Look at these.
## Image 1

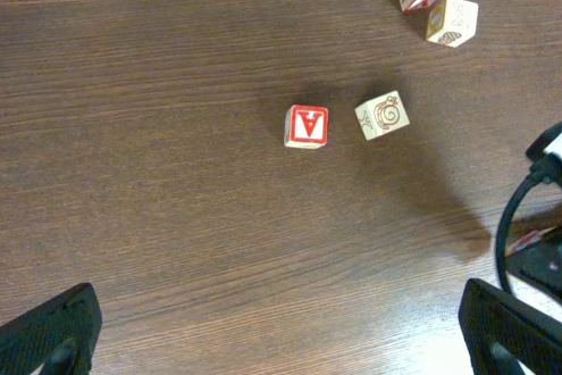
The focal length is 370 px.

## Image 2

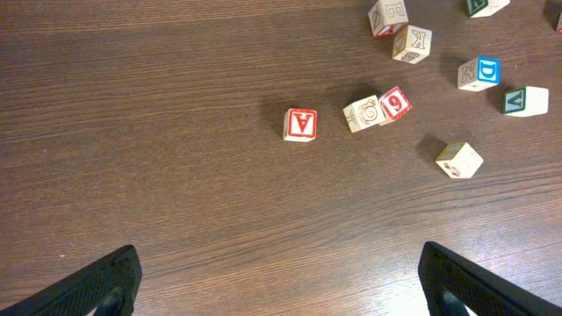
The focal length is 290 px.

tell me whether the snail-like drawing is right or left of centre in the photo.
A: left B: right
B: right
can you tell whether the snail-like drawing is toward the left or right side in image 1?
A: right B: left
A: right
